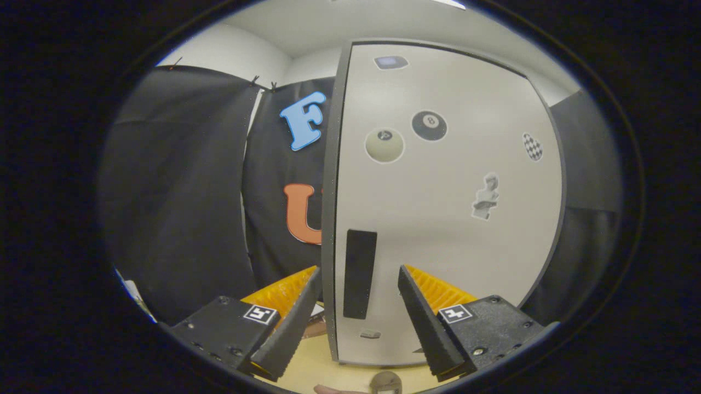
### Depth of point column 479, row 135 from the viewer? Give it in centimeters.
Looks like 16.3 centimeters.

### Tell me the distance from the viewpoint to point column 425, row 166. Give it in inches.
The depth is 7.1 inches.

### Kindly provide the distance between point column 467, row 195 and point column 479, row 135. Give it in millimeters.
My estimate is 89 millimeters.

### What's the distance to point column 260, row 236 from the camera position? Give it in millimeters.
Close to 790 millimeters.

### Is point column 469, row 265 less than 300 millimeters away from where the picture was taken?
yes

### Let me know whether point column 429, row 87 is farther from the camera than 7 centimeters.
yes

